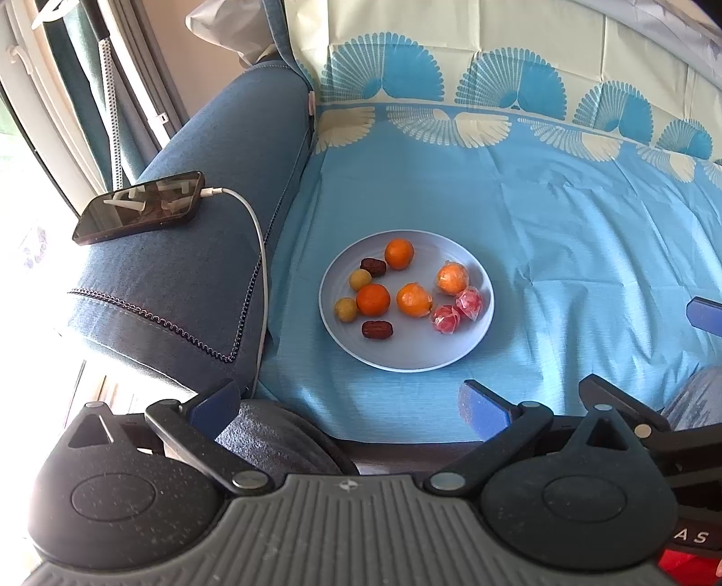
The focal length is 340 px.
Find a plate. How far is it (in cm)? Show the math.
Position in the image: (414, 349)
Opposite edges: (318, 301), (493, 301)
Size in the image = 493 - 318 = 175 px
Actual size ~ 20.1 cm
Distance from the camera = focal length * actual size / size in the image = 340 * 20.1 / 175 = 39.1 cm
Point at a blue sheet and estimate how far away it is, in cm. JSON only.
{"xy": [595, 255], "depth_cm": 40.5}
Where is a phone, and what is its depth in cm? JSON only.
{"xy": [164, 202], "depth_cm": 30.1}
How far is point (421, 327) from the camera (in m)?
0.370
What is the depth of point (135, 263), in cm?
26.7
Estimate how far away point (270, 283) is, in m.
0.409
